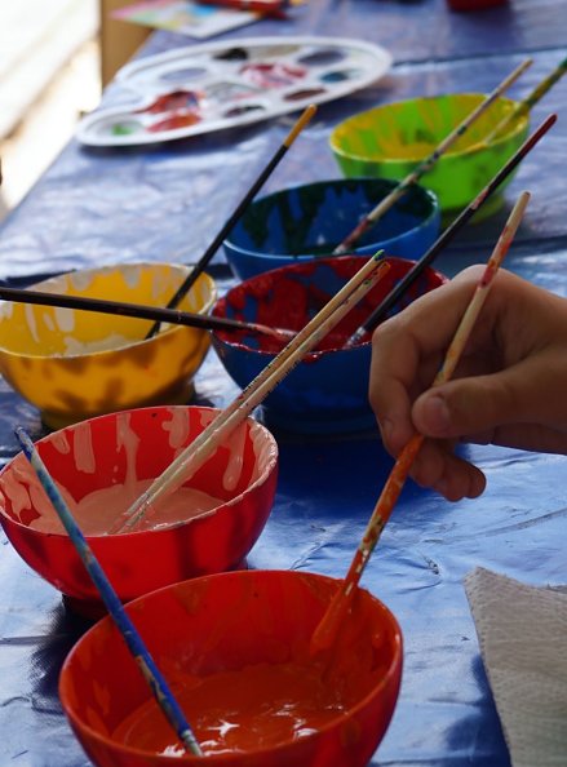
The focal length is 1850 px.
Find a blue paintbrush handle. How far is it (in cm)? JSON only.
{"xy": [111, 602], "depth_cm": 67.3}
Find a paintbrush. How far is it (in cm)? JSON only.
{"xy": [412, 448], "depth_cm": 72.3}
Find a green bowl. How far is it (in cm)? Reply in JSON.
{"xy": [422, 134], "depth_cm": 128.6}
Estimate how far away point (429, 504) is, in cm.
82.8
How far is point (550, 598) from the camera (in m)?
0.733
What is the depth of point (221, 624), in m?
0.708
